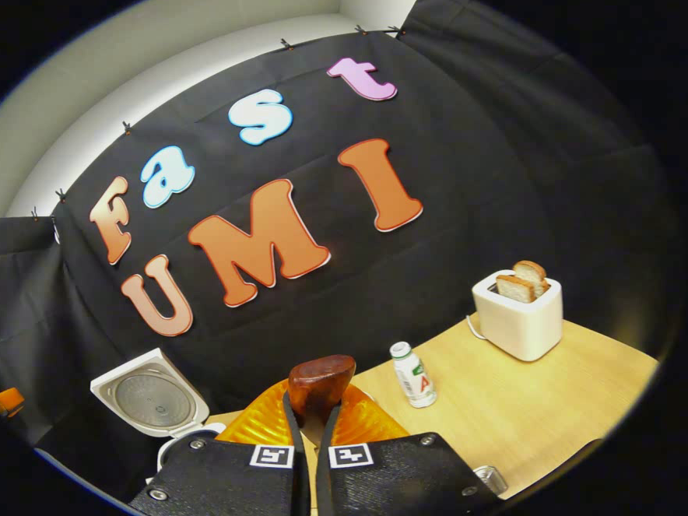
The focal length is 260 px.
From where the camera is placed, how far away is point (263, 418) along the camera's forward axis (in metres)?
0.08

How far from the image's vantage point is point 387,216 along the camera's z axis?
2.306 feet

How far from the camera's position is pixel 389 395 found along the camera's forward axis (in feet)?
1.70

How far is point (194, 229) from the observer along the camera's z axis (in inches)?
25.79

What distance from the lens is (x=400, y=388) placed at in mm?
528

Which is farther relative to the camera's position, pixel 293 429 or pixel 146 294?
pixel 146 294

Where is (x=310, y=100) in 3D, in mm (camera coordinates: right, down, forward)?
(-85, -583, 649)

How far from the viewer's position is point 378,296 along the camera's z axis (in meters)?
0.72

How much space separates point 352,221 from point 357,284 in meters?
0.20

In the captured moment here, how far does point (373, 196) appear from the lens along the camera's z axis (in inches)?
27.33

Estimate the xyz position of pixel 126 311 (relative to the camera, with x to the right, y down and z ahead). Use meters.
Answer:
(-0.838, 0.236, 0.670)

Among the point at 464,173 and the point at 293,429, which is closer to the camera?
the point at 293,429

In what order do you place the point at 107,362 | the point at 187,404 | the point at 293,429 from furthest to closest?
the point at 107,362 > the point at 187,404 > the point at 293,429

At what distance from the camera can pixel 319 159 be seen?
2.204 feet

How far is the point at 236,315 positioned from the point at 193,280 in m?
0.19

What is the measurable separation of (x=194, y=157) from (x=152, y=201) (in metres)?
0.23

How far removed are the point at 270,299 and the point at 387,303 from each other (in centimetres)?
35.1

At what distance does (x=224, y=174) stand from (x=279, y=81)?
0.44 meters

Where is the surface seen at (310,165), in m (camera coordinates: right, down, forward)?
(-0.090, -0.305, 0.671)

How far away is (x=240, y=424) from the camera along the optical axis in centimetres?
7.4

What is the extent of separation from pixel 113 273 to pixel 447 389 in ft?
3.84

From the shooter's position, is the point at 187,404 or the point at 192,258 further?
the point at 192,258

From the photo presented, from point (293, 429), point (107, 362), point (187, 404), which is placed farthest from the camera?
point (107, 362)
